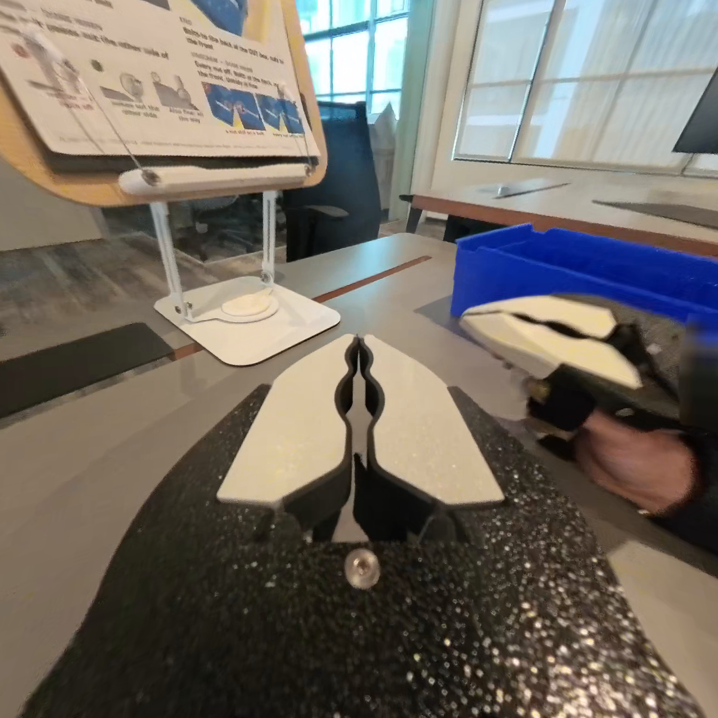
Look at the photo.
Of the white stand near (x=248, y=322) and the grey table near (x=97, y=447), the camera is closer to the grey table.
Looking through the camera, pixel (x=174, y=29) is about 259 millimeters away.
From the viewpoint of this photo, the black mat near (x=77, y=361) is 311 millimeters away.
The distance from the camera to the dark monitor near (x=699, y=124) comes out to 1741 millimeters.
